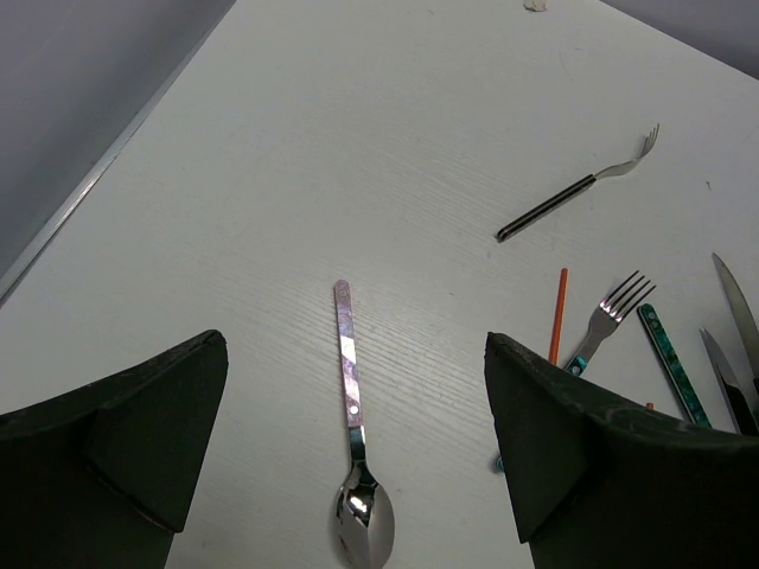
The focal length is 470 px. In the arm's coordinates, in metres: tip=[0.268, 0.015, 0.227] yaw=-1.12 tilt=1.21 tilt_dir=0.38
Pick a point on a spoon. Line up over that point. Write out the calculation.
Spoon: pixel (364, 509)
Going straight down, the gripper lands at: (312, 399)
Offset right in the image: about 0.036 m
Offset up in the image: about -0.073 m
Image right, in the arm's axes = (cos(yaw), sin(yaw)) = (cos(-1.12), sin(-1.12)) = (0.436, -0.900)
Image up, in the arm's axes = (-sin(yaw), cos(yaw)) = (0.900, 0.436)
Move = offset right * image right + offset up * image up = 0.036 * (0.436, -0.900) + (-0.073) * (0.900, 0.436) = (-0.050, -0.064) m
New position = tip + move = (0.268, 0.015) + (-0.050, -0.064) = (0.218, -0.049) m
Distance to move = sqrt((-0.050)^2 + (-0.064)^2) = 0.081 m
Already lined up (within 0.02 m)? 0.081 >= 0.02, so no
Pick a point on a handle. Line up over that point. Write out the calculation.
Handle: pixel (539, 212)
Going straight down, the gripper lands at: (312, 399)
Offset right in the image: about 0.196 m
Offset up in the image: about 0.167 m
Image right, in the arm's axes = (cos(yaw), sin(yaw)) = (cos(-1.12), sin(-1.12)) = (0.436, -0.900)
Image up, in the arm's axes = (-sin(yaw), cos(yaw)) = (0.900, 0.436)
Move = offset right * image right + offset up * image up = 0.196 * (0.436, -0.900) + 0.167 * (0.900, 0.436) = (0.236, -0.104) m
New position = tip + move = (0.268, 0.015) + (0.236, -0.104) = (0.504, -0.089) m
Distance to move = sqrt(0.236^2 + (-0.104)^2) = 0.258 m
Already lined up (within 0.02 m)? 0.258 >= 0.02, so no
